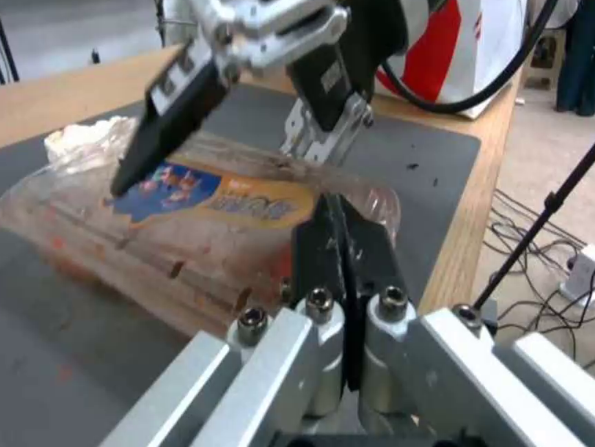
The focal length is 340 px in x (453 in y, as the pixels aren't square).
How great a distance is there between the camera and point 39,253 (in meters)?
0.204

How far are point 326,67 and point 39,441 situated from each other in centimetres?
15.6

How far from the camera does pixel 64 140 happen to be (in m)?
0.260

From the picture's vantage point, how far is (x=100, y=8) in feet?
8.495

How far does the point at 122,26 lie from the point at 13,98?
2.805m

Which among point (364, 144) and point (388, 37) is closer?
point (388, 37)

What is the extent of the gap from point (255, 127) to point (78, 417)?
0.259 m

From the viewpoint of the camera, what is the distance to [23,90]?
18.27 inches

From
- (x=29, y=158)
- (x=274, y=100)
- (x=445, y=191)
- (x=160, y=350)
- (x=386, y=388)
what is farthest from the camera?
(x=274, y=100)

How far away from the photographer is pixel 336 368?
0.089 m

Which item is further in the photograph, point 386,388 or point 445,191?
point 445,191

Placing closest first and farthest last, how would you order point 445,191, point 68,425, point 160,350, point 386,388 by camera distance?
point 386,388, point 68,425, point 160,350, point 445,191

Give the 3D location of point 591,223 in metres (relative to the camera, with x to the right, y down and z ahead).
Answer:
(1.437, 0.000, 1.584)

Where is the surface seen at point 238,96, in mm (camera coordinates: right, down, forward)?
(-75, -122, 426)

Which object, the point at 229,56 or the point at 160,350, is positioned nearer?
the point at 229,56

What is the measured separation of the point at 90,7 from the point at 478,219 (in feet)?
10.235

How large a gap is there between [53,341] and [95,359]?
2.6cm

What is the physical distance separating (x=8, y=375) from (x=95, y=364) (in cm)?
3.5

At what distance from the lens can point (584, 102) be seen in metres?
2.581

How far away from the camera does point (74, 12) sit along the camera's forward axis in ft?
8.042

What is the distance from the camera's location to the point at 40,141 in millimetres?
331

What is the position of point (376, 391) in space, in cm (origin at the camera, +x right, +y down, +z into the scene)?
(2.2, 3.5, 9.3)

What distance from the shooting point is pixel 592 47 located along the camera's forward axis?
243.5cm
